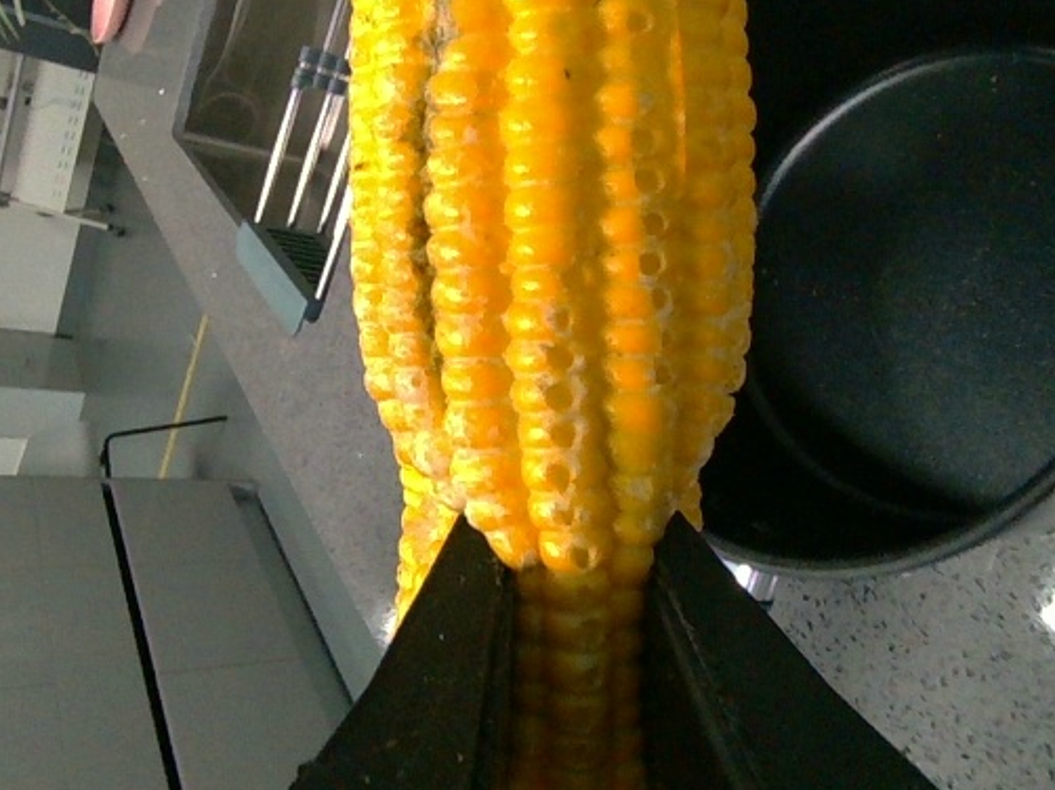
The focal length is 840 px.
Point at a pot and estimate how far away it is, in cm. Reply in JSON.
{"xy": [940, 398], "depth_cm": 24.7}
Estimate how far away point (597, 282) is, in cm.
8.0
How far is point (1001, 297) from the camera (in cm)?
23.7
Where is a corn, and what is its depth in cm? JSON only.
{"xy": [551, 118], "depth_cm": 7.9}
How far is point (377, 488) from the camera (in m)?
0.513
